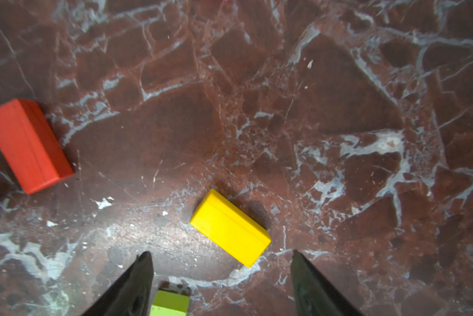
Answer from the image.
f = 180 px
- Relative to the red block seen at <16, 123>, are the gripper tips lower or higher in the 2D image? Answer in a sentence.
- In the 2D image, the gripper tips appear lower than the red block seen at <16, 123>.
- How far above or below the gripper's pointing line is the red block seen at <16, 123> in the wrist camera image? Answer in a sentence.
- Jog 5.0 cm up.
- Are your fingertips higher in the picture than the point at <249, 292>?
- Yes.
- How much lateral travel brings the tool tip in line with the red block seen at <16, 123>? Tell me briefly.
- 14.8 cm left or so.
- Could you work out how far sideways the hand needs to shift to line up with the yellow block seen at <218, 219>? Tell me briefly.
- 0.3 cm left or so.
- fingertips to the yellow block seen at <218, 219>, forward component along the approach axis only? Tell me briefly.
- Estimated 4.2 cm.
